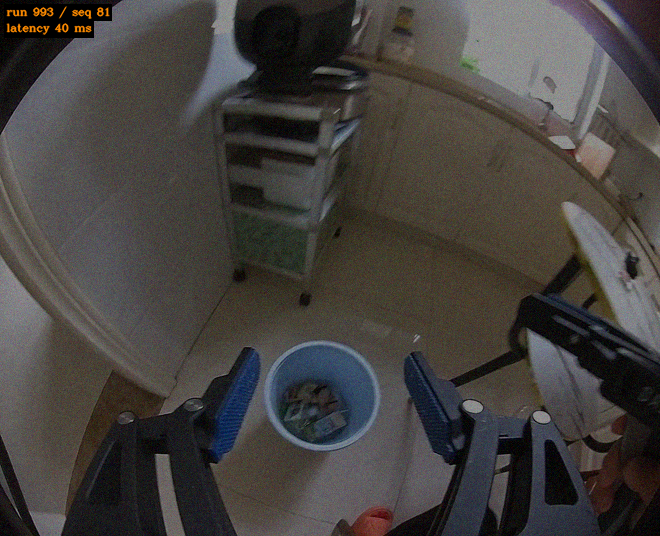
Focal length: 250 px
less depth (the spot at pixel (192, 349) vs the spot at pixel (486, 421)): the spot at pixel (486, 421)
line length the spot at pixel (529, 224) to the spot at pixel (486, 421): 1300 mm
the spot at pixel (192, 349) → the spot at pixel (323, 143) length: 811 mm
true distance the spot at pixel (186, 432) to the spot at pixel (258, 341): 881 mm
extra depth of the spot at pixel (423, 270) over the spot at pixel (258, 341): 297 mm
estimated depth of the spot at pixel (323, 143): 547 mm
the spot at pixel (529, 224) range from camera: 936 mm
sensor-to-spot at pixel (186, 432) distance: 61 mm
